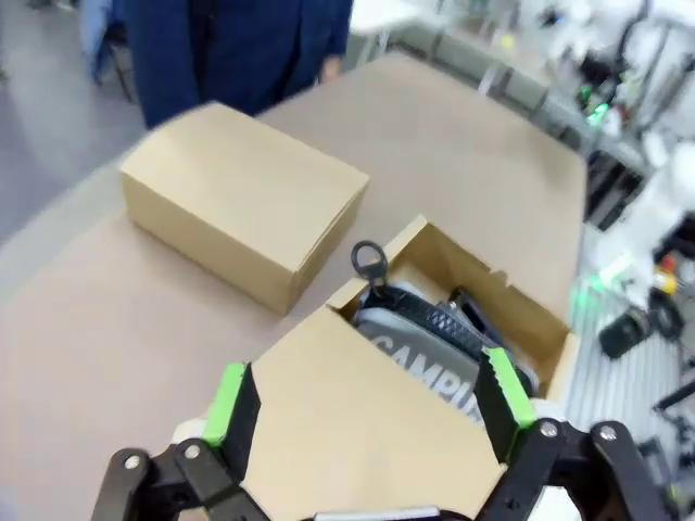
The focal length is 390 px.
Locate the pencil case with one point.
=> (x=429, y=352)
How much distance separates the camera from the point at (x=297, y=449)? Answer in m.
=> 0.254 m.
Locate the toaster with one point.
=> I don't see a toaster.
